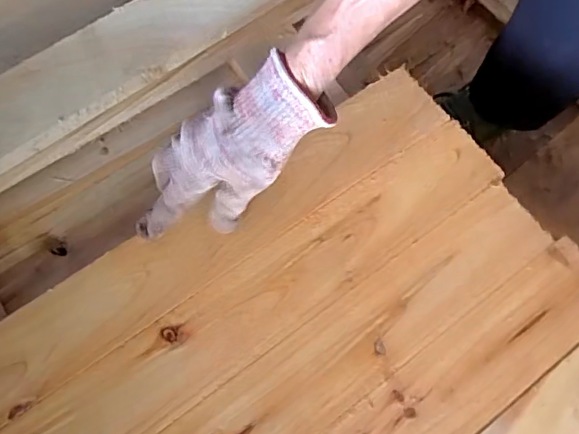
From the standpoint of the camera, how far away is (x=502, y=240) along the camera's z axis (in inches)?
17.47

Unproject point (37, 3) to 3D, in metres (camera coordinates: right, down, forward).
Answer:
(-0.271, -0.229, 0.564)

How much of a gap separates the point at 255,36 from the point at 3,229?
303mm

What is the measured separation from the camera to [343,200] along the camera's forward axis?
45.1cm

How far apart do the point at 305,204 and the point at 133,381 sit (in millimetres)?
200

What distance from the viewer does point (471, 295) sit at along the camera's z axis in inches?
16.66

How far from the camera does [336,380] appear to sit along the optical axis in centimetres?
39.3

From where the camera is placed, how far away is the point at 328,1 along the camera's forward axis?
1.095ft

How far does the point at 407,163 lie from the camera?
0.47m

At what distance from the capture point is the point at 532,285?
16.87 inches

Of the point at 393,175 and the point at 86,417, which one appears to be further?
the point at 393,175

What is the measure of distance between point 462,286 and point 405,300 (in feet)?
0.16

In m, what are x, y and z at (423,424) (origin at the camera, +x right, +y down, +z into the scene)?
(0.101, 0.156, 0.381)

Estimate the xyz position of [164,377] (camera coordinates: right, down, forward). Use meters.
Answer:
(-0.096, 0.124, 0.388)

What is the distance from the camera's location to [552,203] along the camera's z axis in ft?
2.48

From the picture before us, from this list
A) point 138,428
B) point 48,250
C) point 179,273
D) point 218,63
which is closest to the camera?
point 138,428

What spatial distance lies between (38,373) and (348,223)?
27.3 centimetres

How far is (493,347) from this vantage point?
0.41 m

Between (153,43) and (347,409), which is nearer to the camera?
(347,409)

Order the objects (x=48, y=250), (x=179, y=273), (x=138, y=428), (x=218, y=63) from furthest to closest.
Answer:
(x=218, y=63) > (x=48, y=250) > (x=179, y=273) > (x=138, y=428)

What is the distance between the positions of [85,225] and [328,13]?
288mm

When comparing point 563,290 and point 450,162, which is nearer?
point 563,290

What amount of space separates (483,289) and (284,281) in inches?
6.46
